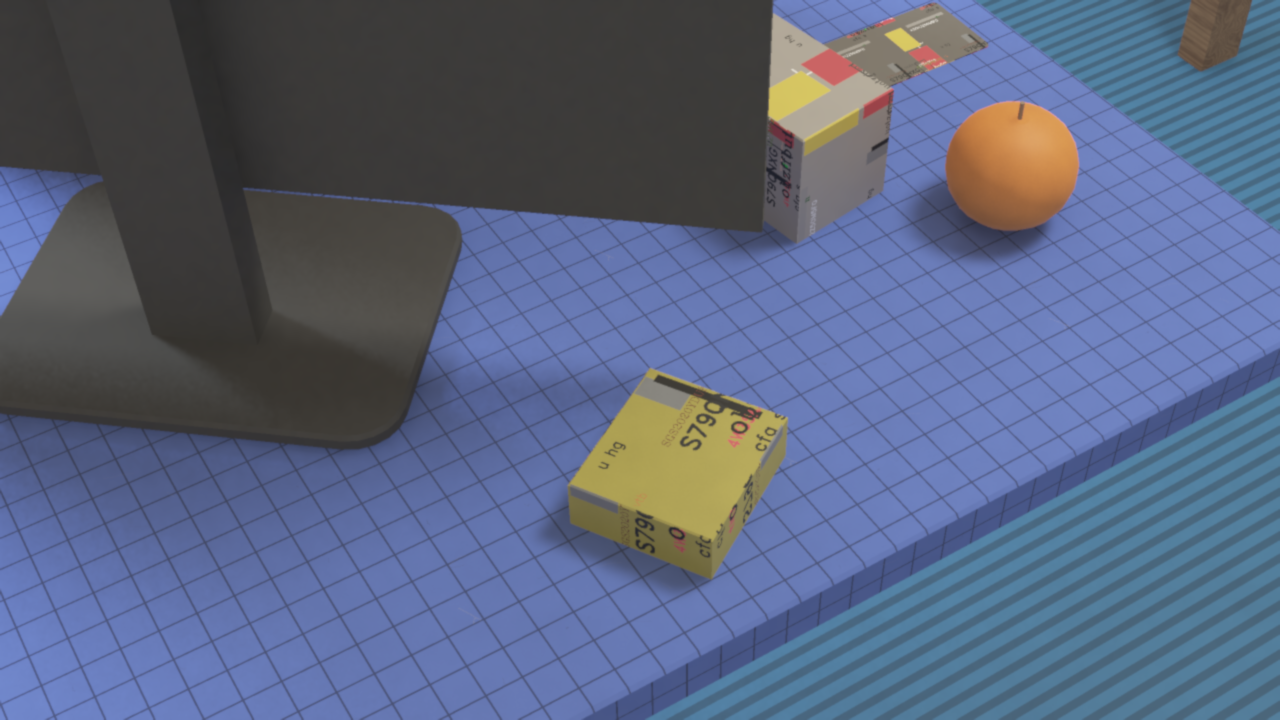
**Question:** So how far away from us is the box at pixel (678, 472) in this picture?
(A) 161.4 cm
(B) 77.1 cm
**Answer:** (B)

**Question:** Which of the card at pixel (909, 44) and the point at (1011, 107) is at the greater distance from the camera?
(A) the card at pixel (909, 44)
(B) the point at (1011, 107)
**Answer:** (A)

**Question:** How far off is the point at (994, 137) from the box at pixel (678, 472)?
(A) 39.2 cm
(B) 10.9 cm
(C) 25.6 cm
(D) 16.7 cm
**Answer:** (C)

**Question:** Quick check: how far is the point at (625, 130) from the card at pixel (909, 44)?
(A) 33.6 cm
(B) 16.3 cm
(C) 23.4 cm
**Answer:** (A)

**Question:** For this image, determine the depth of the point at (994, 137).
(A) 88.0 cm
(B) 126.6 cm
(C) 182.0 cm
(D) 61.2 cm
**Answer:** (A)

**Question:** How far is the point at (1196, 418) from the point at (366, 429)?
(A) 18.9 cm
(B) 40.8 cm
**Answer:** (B)

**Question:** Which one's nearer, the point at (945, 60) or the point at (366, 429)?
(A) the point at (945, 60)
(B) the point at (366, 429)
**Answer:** (B)

